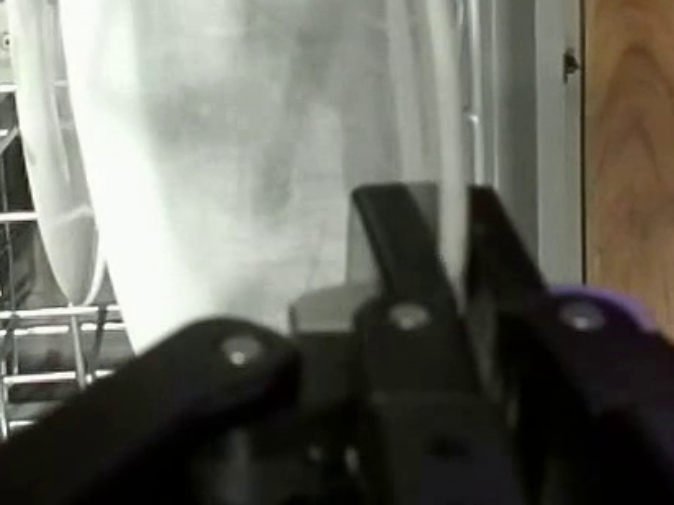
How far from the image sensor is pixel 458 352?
12.5cm

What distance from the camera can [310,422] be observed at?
123 millimetres

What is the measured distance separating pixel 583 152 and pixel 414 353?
2.860ft

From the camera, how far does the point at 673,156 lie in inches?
47.31

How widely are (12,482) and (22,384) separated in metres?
0.507

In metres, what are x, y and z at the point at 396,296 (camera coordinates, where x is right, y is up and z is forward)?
(0.006, -0.005, 0.136)

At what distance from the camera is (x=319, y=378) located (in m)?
0.128

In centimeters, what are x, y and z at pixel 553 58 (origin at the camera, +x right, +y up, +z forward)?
(16.6, 15.2, 94.0)

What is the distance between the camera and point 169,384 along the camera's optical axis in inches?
4.51

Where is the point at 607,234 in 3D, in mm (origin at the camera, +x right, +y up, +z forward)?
(266, 20, 1224)

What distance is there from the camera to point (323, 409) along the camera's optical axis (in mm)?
123

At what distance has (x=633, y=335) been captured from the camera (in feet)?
0.428

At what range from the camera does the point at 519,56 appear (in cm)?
93.5

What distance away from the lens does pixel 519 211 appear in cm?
97.0

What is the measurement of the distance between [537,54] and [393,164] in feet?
2.579
